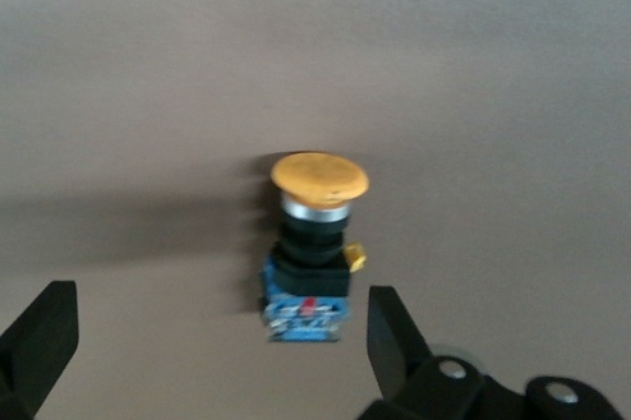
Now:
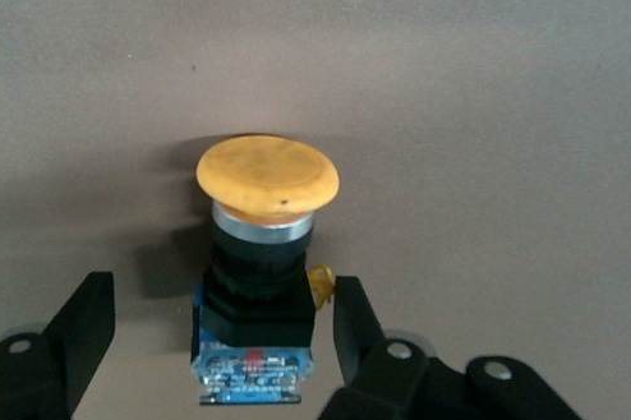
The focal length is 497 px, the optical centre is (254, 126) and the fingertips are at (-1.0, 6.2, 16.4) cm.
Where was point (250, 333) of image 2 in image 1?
[306, 286]
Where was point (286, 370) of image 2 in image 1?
[331, 315]
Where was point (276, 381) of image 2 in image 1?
[323, 323]
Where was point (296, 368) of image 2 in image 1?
[338, 313]
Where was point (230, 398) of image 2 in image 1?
[291, 337]
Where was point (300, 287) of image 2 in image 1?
[339, 255]
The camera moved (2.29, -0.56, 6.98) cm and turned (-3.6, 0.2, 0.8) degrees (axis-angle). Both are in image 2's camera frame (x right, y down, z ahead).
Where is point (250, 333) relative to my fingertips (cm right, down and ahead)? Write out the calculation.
Same point in image 1: (306, 286)
Lens distortion: small
Corrected for the turn = (306, 286) rotated by (3.6, -0.2, -0.8) degrees = (305, 251)
Shift in y = 251 - 333 = -82 px
Pixels from centre = 251 - 126 = 125 px
Depth = (focal length × move down - pixels from centre × move ahead) / shift = (497 × (-0.56) - 125 × 6.98) / (-82) = (-278.32 - 872.5) / (-82) = -1150.82 / (-82) = 14.0 cm
Right of the camera = (x - centre x) × depth / focal length = (250 - 254) × 14.0 / 497 = -0.1 cm
Down from the camera = (y - centre y) × depth / focal length = (333 - 126) × 14.0 / 497 = 5.8 cm
Offset = (right, down, depth) - fingertips = (-0.1, 5.8, 14.0) - (-1.0, 6.2, 16.4) = (0.9, -0.4, -2.4) cm
Between the fingers? yes
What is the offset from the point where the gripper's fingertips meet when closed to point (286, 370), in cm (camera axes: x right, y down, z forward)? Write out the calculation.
Same point in image 1: (331, 315)
Lens distortion: small
Corrected for the turn = (331, 315) rotated by (3.6, -0.2, -0.8) degrees = (330, 279)
Shift in y = 279 - 370 = -91 px
Pixels from centre = 279 - 126 = 153 px
Depth = (focal length × move down - pixels from centre × move ahead) / shift = (497 × (-0.56) - 153 × 6.98) / (-91) = (-278.32 - 1067.94) / (-91) = -1346.26 / (-91) = 14.8 cm
Right of the camera = (x - centre x) × depth / focal length = (286 - 254) × 14.8 / 497 = 1.0 cm
Down from the camera = (y - centre y) × depth / focal length = (370 - 126) × 14.8 / 497 = 7.3 cm
Offset = (right, down, depth) - fingertips = (1.0, 7.3, 14.8) - (-1.0, 6.2, 16.4) = (2.0, 1.1, -1.6) cm
Between the fingers? maybe
